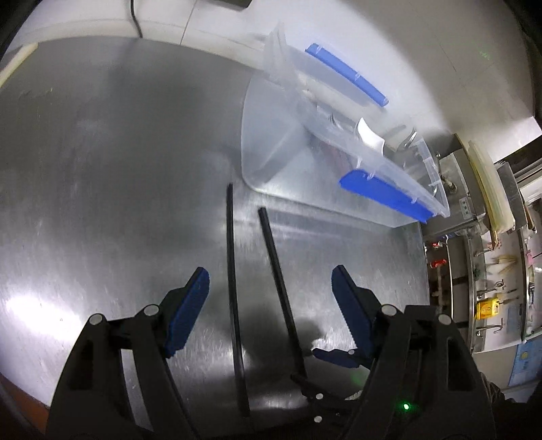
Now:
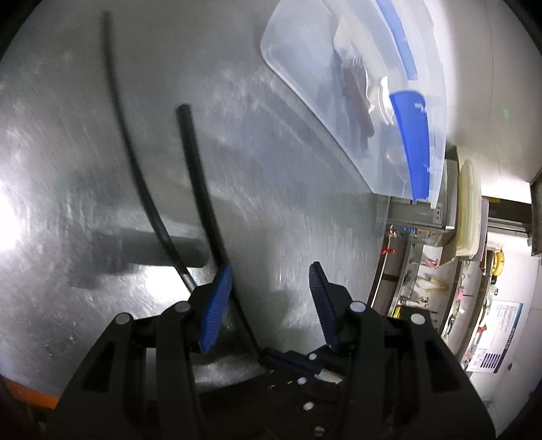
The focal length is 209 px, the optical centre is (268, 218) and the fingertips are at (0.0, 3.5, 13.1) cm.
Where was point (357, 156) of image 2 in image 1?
[359, 212]
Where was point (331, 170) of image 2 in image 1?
[339, 237]
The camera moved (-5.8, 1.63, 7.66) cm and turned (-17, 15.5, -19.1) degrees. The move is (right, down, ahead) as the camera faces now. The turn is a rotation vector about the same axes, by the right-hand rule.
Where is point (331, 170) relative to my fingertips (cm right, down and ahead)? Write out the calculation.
Same point in image 1: (339, 237)
Lens distortion: small
With the camera's turn undone = (339, 237) rotated by (17, -15.5, 19.1) degrees = (281, 188)
Shift in x = 281 - 331 = -50 px
Pixels from centre = 281 - 268 = 13 px
Depth = (focal length · move right - pixels from centre · move ahead) / shift = (209 · (-5.8) - 13 · 7.66) / (-50) = (-1212.2 - 99.58) / (-50) = -1311.78 / (-50) = 26.2 cm
Right of the camera ≈ 8.2 cm
Down from the camera ≈ -6.4 cm
From the fingertips = (right, down, depth) - fingertips = (8.2, -6.4, 26.2) - (0.0, 3.5, 13.1) = (8.2, -9.9, 13.1) cm
Would the fingertips close on that exact spot? no
